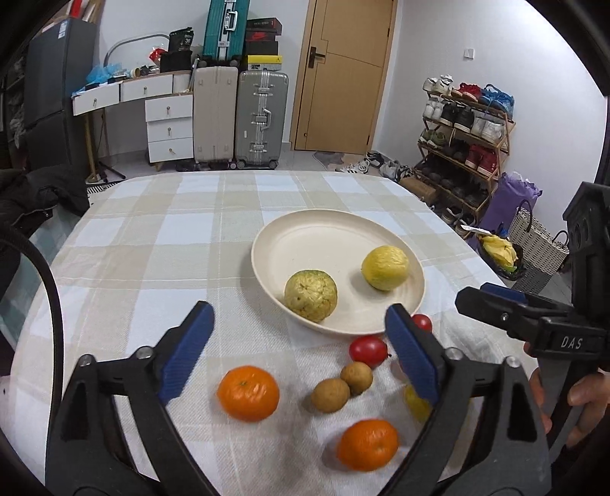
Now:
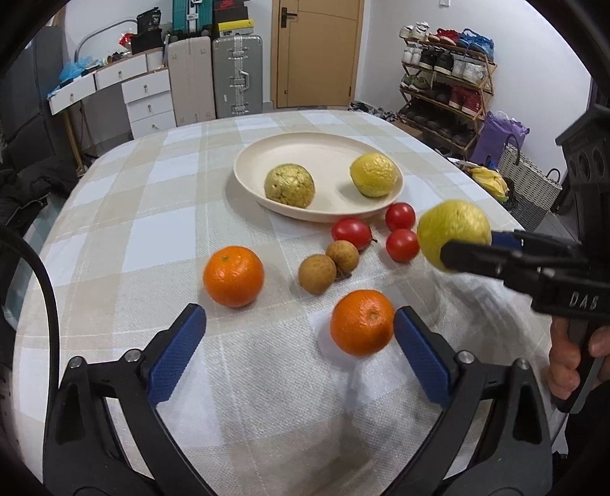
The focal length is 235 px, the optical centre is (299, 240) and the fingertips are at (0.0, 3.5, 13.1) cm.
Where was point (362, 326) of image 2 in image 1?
[371, 456]
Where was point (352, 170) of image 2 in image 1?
[368, 264]
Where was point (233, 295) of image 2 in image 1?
[247, 415]
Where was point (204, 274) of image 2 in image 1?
[218, 391]
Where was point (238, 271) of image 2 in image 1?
[255, 397]
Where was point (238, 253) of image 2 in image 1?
[255, 380]
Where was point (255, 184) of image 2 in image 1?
[272, 275]
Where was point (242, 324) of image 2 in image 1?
[254, 434]
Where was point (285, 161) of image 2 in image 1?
[308, 256]
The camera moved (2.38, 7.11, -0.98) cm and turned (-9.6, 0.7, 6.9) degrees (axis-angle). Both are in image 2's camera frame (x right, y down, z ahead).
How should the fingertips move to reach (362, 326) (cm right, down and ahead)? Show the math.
Same point in image 1: (371, 456)
Lens distortion: too large to triangulate
Depth ≈ 14.3 cm
Right of the camera ≈ 4.2 cm
Down from the camera ≈ 5.6 cm
From the fingertips = (right, down, depth) - fingertips = (4.2, 5.6, 14.3) - (0.0, 3.5, 13.1) = (4.2, 2.1, 1.2) cm
Between the fingers? no
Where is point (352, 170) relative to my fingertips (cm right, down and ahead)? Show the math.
Same point in image 1: (368, 264)
Lens distortion: too large to triangulate
Depth ≈ 28.5 cm
Right of the camera ≈ 6.7 cm
Down from the camera ≈ -8.9 cm
From the fingertips = (right, down, depth) - fingertips = (6.7, -8.9, 28.5) - (0.0, 3.5, 13.1) = (6.7, -12.4, 15.4) cm
Between the fingers? no
